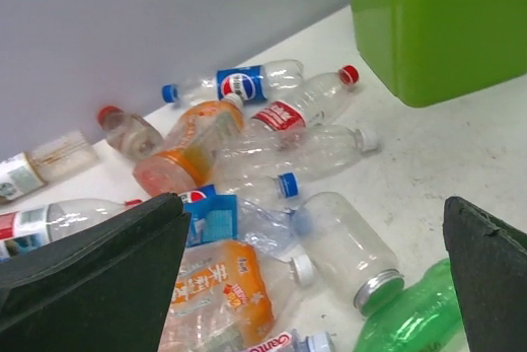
Are the fingers to the left of the crushed orange-labelled bottle at column 215, row 295? no
Left or right: which way does the crushed orange-labelled bottle at column 215, row 295 travel to reach the green bottle at column 410, row 322 in this shot? right
Say the robot moves its gripper 20 millimetres forward in the direction it's pointing. Would the fingertips end up short of where they'd be level with the green bottle at column 410, row 322? yes
